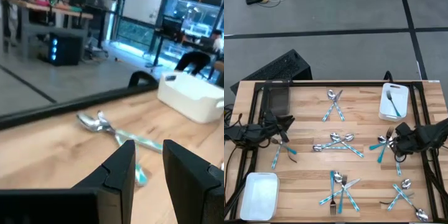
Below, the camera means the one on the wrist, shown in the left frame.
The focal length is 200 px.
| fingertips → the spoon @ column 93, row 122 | 29.4 cm. |
